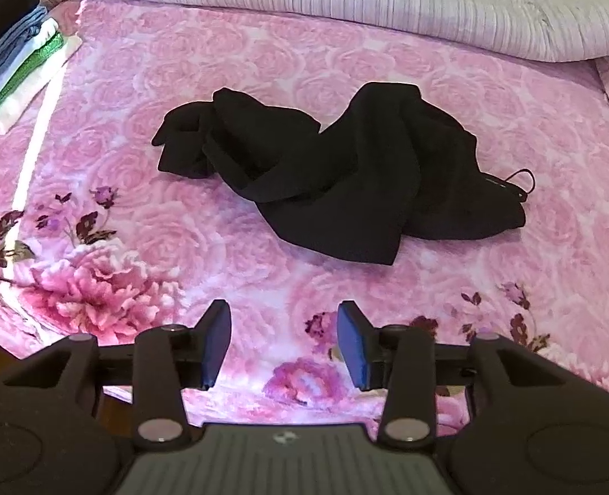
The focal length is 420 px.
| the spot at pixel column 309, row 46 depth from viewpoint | 814mm. |
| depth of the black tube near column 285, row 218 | Not in frame. |
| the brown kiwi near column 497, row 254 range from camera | Can't see any brown kiwi. |
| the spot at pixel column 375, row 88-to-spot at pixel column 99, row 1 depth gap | 359mm. |
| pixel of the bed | column 603, row 209 |
